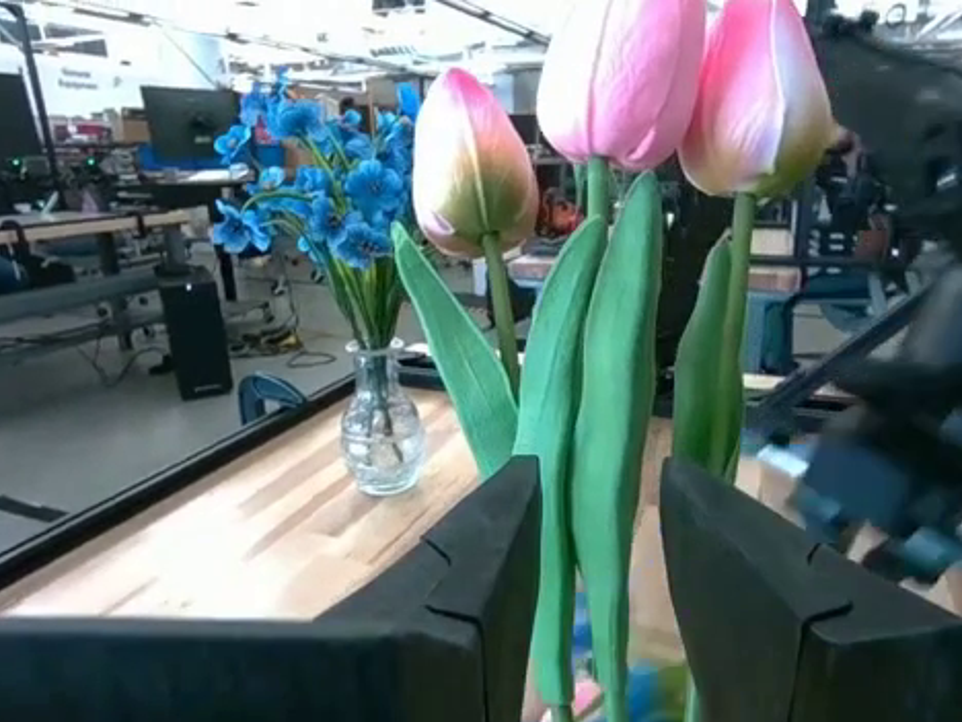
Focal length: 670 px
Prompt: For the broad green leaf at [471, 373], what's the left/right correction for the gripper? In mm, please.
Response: left 27mm

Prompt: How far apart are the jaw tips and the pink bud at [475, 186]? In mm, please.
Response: 80mm

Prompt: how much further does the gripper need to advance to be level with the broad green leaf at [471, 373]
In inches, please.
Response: 1.6in

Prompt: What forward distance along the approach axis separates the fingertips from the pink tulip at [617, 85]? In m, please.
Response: 0.047m

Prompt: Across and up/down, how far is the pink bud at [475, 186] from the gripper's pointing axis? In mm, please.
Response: left 27mm, then up 44mm

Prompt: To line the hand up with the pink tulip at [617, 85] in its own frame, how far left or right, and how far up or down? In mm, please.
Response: right 4mm, then up 65mm

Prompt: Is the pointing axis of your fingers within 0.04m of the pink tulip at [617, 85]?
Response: no

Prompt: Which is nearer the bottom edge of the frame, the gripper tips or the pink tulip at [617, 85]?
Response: the gripper tips

